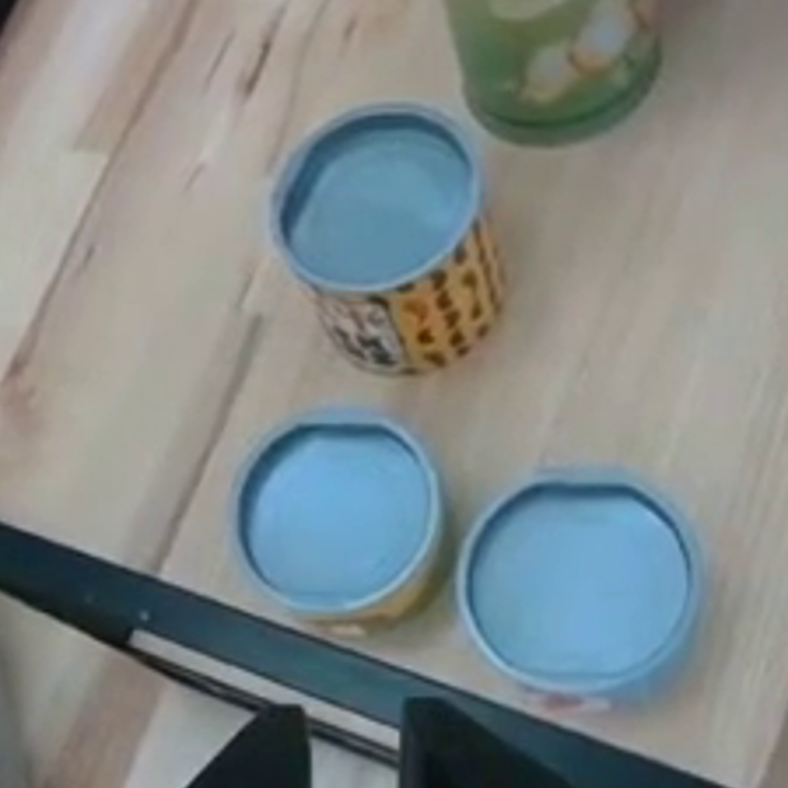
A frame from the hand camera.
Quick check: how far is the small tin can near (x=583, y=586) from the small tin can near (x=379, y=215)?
approx 0.126 m
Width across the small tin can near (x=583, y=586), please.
It's about 0.066 m across.
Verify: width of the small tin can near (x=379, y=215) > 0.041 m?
yes
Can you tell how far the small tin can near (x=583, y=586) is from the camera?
0.316 m, roughly.
